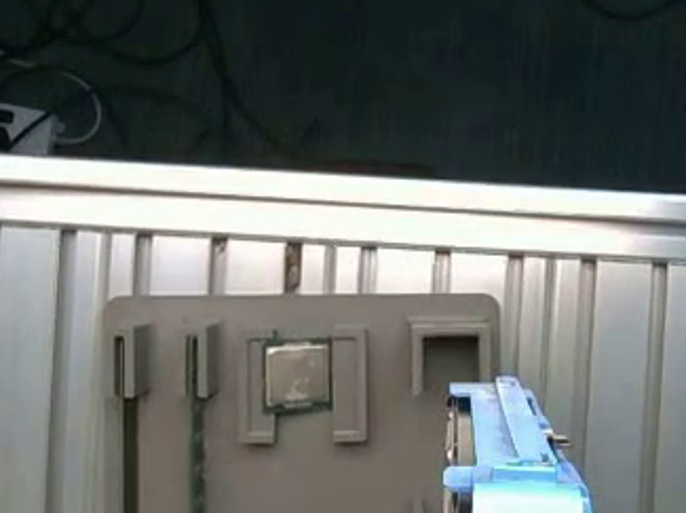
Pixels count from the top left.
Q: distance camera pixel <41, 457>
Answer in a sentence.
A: It's roughly 0.469m from the lens.
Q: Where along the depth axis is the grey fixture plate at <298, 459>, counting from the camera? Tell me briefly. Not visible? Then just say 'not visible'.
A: 0.446m or so.
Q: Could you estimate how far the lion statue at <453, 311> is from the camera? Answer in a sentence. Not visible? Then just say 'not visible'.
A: not visible
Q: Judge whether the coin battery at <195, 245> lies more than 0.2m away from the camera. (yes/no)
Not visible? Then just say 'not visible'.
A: not visible
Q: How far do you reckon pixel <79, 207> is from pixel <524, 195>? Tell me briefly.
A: ~0.239m
